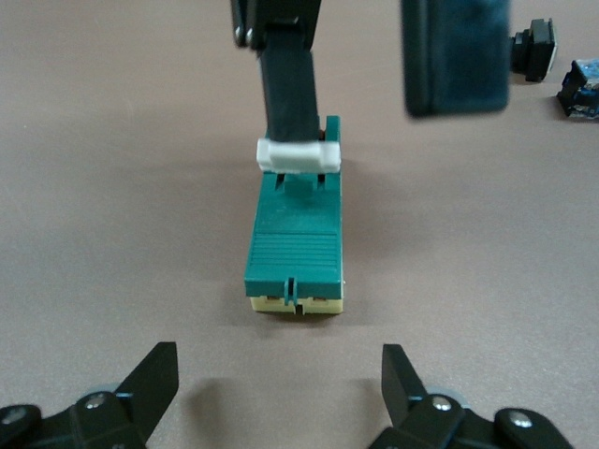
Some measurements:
Say how far the tool tip is from the load switch at [296, 245]. (in m)
0.055
